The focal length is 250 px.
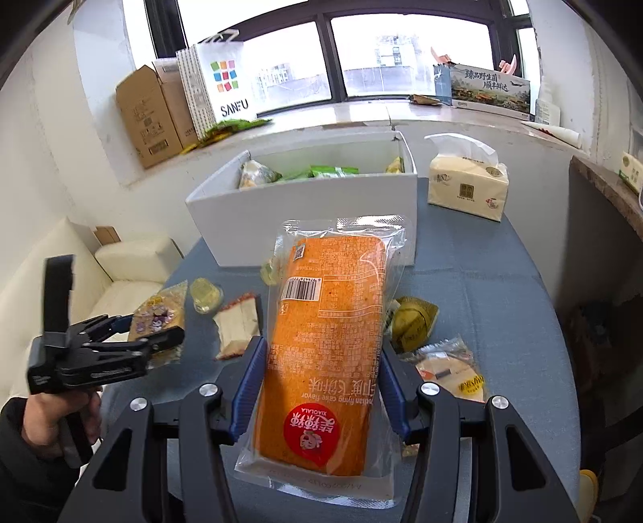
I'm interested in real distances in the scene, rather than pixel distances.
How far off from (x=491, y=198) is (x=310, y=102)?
0.890 metres

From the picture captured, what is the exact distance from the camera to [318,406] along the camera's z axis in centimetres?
9.4

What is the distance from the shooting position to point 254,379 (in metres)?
0.092

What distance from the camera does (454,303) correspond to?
23.7 centimetres

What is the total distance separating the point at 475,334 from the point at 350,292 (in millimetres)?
174

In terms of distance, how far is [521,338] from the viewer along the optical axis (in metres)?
0.184

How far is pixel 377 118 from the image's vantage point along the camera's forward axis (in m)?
0.430

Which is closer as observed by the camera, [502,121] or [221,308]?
[221,308]

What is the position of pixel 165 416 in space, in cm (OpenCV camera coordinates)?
(-5.1, 4.6, 6.2)

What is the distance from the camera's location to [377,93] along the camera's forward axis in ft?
2.577

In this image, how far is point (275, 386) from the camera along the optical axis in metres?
0.104

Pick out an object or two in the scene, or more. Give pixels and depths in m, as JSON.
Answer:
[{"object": "blue table", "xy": [482, 282], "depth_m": 0.246}, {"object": "white box", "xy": [306, 214], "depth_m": 0.266}, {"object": "long orange cake", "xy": [326, 346], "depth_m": 0.107}, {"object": "green-gold wrapper", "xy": [414, 320], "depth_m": 0.198}, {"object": "small flat cake", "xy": [450, 368], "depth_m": 0.163}, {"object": "jelly cup", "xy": [206, 295], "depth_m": 0.303}]

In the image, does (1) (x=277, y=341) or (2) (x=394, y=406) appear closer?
(2) (x=394, y=406)

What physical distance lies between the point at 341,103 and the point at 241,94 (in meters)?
0.412

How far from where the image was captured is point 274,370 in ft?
0.354

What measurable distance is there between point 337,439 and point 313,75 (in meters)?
1.147

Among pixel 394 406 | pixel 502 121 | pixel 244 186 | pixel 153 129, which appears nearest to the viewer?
pixel 394 406

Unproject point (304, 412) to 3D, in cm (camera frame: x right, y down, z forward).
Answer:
(-0.5, 5.7, 9.5)
